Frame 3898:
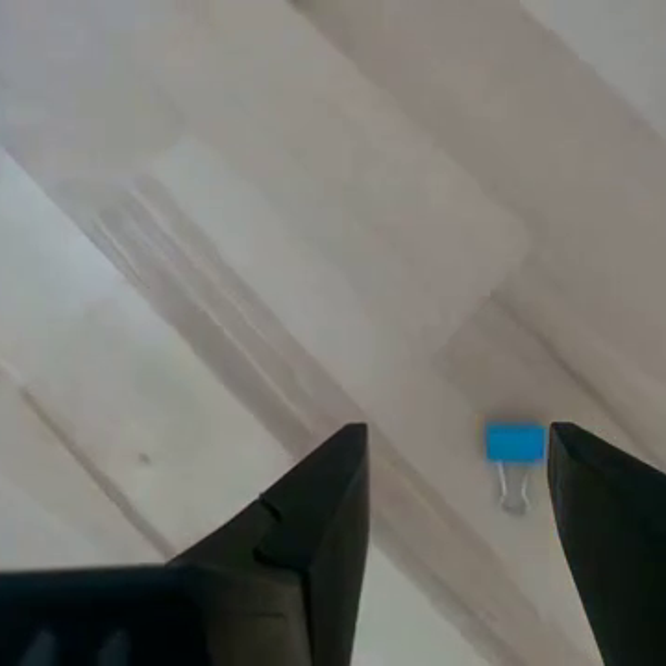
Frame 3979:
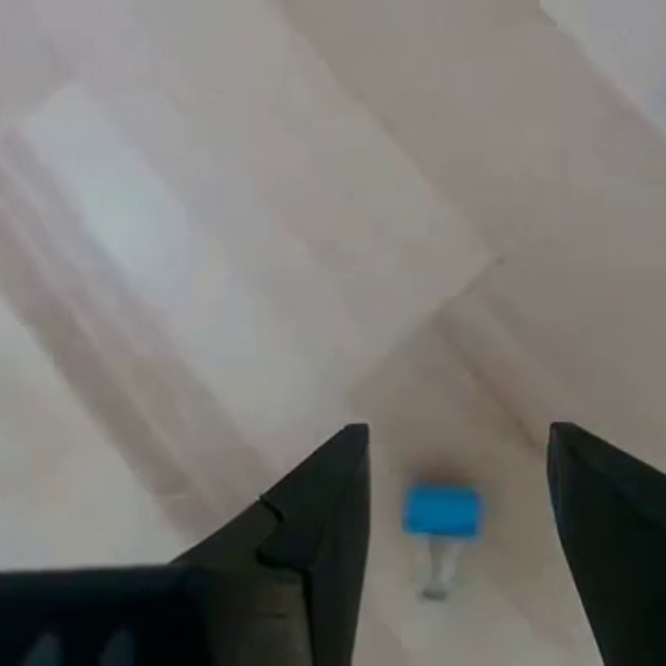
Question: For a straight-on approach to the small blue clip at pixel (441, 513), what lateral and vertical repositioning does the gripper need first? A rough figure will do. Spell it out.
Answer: Left by three millimetres, down by twenty millimetres

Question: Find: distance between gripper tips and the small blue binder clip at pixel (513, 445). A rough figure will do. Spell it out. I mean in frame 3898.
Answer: Fifty-six millimetres

